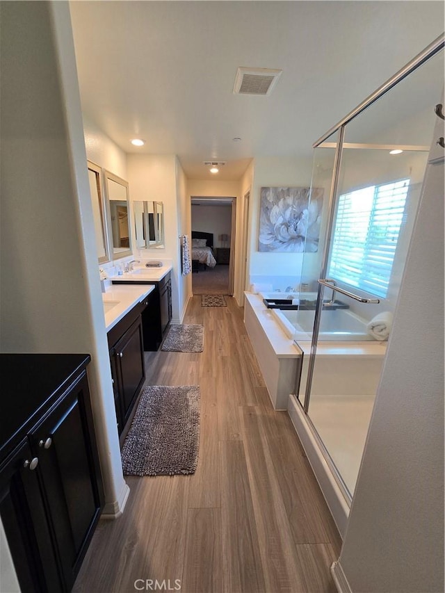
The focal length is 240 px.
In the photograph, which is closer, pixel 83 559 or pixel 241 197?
pixel 83 559

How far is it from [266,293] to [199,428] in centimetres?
229

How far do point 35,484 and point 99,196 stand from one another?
2.45 meters

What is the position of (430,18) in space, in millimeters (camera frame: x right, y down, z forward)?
(1044, -1394, 1216)

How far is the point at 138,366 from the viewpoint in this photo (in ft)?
6.49

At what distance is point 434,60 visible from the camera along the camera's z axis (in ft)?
4.64

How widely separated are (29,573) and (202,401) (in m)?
1.47

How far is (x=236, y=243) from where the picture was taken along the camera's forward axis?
5.09 metres

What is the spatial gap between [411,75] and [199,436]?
9.31 ft

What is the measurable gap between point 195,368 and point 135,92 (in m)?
2.47

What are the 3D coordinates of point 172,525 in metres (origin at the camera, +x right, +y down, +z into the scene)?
(-0.25, 1.15, 1.21)

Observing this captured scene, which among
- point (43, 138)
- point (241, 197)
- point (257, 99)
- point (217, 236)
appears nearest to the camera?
point (43, 138)

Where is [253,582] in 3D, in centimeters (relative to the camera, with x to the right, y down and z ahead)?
(13, 121, 102)

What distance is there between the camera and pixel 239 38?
1330 mm

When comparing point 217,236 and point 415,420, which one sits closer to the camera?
point 415,420

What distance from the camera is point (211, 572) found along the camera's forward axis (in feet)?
3.44

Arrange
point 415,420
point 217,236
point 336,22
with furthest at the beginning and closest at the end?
1. point 217,236
2. point 336,22
3. point 415,420

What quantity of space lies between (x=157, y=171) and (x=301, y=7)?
8.44 feet

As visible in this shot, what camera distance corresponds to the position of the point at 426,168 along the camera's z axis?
2.20 feet

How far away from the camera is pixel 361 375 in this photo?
6.47 feet

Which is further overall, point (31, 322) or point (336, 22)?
point (336, 22)

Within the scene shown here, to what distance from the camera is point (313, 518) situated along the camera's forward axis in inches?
49.3

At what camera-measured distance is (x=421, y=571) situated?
0.64m
